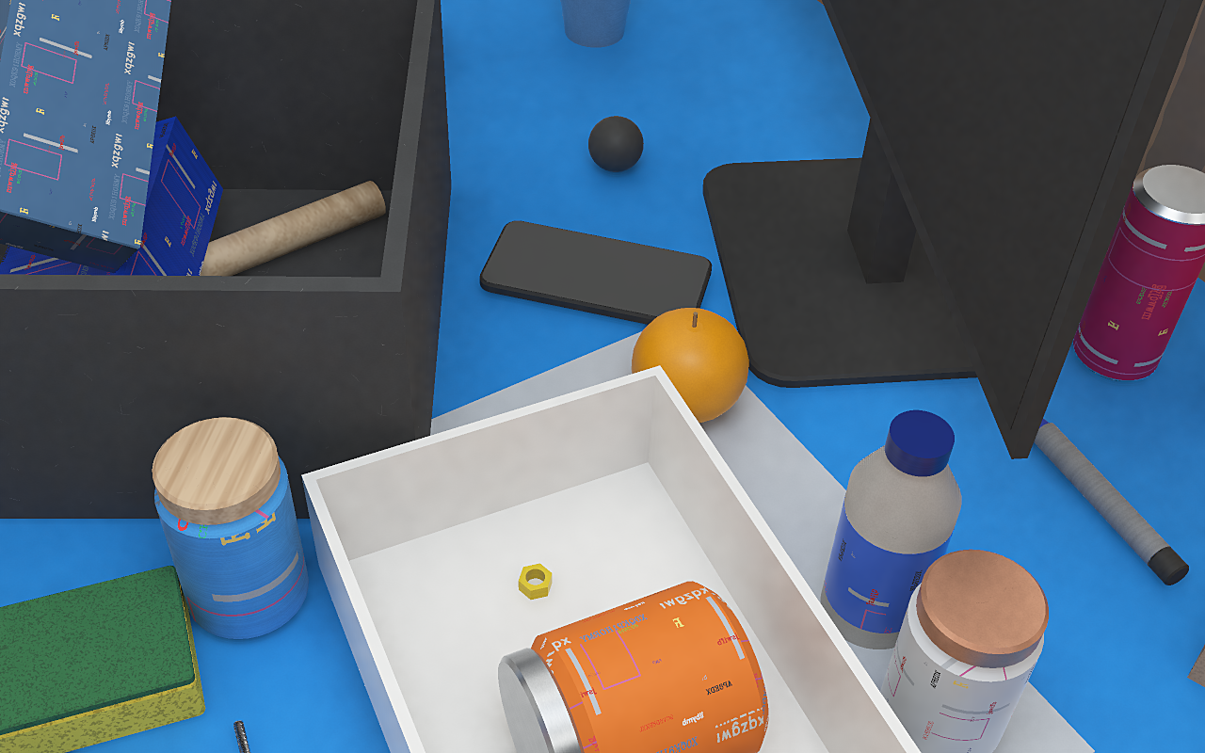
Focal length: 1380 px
Q1. Where along the depth axis is the monitor near x=981, y=186, counting from the camera in cm? No need to be exact. Write numbers in words.
A1. sixty-seven centimetres

Q2. Determine whether the surface at x=1170, y=158 or the nut near x=535, y=574 is closer to the camera.
A2. the nut near x=535, y=574

Q3. I'd like to know the distance between the jar near x=966, y=651 and the monitor near x=981, y=186. Give it in cm. No need to be exact. Write numbers in words.
A3. twenty-three centimetres

